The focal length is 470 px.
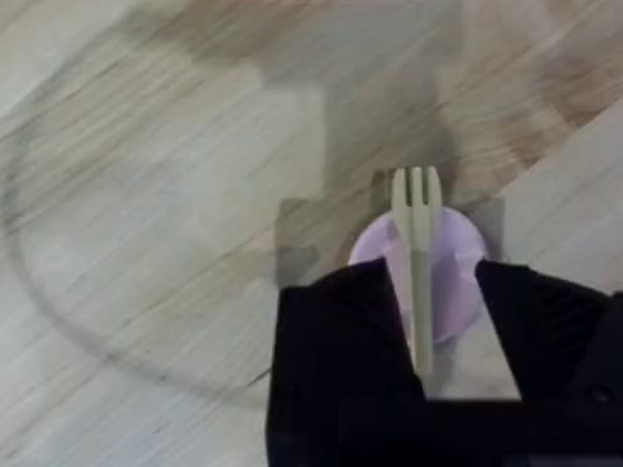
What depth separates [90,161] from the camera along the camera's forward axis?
23.8cm

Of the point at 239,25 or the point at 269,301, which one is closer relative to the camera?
the point at 239,25

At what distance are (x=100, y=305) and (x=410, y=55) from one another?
0.677 ft

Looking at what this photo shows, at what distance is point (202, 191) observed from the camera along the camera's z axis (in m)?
0.24

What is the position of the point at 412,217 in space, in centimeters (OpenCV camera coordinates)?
(5.2, -0.8, 23.9)

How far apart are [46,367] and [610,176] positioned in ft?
1.07

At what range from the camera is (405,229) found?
9.49 inches

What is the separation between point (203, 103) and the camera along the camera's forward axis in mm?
237

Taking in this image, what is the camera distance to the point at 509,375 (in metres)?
0.28

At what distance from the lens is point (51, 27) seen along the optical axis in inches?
8.87

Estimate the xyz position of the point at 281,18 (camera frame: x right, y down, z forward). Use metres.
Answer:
(-0.014, -0.105, 0.233)

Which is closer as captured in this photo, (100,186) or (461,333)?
(100,186)

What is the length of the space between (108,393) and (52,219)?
3.87 inches

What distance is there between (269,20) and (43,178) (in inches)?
5.34

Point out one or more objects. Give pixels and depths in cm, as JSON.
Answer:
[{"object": "fork", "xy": [415, 264], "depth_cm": 24.5}]

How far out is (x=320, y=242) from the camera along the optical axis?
0.839ft

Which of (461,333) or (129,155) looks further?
(461,333)

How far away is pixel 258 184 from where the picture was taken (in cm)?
24.7
